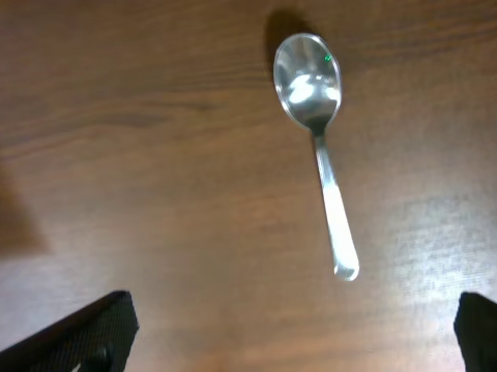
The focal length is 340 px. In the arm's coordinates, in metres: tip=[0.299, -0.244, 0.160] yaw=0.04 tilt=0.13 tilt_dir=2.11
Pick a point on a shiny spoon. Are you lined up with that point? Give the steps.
Shiny spoon: pixel (308, 73)
Spot straight below the gripper: (307, 164)
Error right in the image ≈ 0.000 m
Error up in the image ≈ 0.064 m
Image right, in the arm's axes = (cos(yaw), sin(yaw)) = (cos(0.04), sin(0.04)) = (0.999, 0.040)
Image up, in the arm's axes = (-sin(yaw), cos(yaw)) = (-0.040, 0.999)
Move = error right × image right + error up × image up = 0.000 × (0.999, 0.040) + 0.064 × (-0.040, 0.999) = (-0.003, 0.064) m
Target = tip + move = (0.299, -0.244) + (-0.003, 0.064) = (0.296, -0.180) m
Distance to move = √((-0.003)² + 0.064²) = 0.064 m
Lined up (within 0.02 m)? 0.064 ≥ 0.02, so no
